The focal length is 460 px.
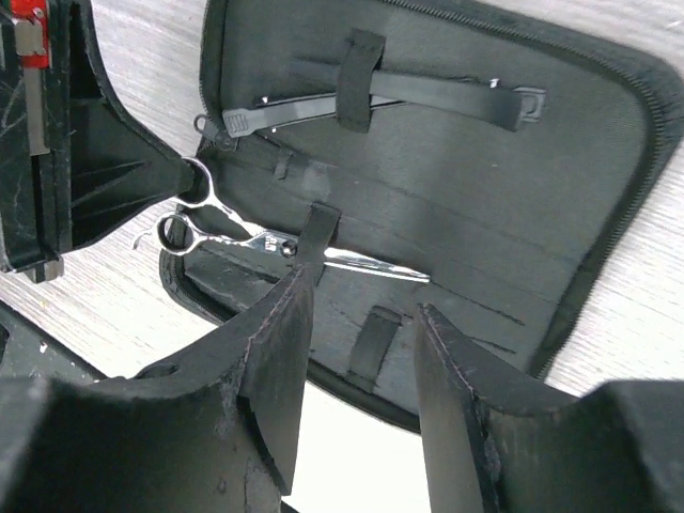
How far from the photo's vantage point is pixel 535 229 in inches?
8.31

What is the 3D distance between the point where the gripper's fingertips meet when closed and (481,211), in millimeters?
101

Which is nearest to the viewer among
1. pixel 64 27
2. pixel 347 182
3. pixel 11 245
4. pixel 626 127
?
pixel 64 27

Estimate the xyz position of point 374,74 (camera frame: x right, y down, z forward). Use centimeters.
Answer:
(1.5, -8.4, 21.1)

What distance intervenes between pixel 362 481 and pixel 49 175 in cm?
21.7

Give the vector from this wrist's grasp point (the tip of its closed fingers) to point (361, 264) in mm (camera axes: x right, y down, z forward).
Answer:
(5, -13, 87)

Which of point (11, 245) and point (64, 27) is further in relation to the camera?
point (11, 245)

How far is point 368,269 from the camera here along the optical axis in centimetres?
23.6

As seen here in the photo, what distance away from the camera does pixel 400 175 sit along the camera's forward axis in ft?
0.721

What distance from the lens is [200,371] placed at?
3.44 inches

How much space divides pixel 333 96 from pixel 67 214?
12.1 centimetres

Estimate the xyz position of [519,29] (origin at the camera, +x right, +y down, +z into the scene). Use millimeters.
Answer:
(78, -99, 197)

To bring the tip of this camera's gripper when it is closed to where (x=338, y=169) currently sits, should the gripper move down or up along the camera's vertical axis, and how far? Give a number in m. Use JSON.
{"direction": "up", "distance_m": 0.061}

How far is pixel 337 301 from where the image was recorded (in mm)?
247

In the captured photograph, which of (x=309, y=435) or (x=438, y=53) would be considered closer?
(x=438, y=53)

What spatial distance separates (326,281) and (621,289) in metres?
0.141

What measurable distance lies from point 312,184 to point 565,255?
128 mm

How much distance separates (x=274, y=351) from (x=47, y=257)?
4.56 inches

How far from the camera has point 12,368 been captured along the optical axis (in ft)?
1.185

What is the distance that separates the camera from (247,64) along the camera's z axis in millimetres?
233

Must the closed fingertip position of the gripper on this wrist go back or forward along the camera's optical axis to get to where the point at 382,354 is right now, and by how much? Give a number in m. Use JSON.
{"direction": "forward", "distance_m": 0.090}

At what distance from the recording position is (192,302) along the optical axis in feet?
0.887

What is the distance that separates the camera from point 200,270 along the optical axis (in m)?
0.272

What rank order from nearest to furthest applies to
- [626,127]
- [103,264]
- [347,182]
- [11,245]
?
[11,245] → [626,127] → [347,182] → [103,264]

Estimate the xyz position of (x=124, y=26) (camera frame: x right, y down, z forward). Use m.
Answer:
(-0.130, -0.138, 0.282)

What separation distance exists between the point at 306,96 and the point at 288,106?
17 millimetres

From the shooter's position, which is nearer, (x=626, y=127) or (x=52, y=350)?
(x=626, y=127)
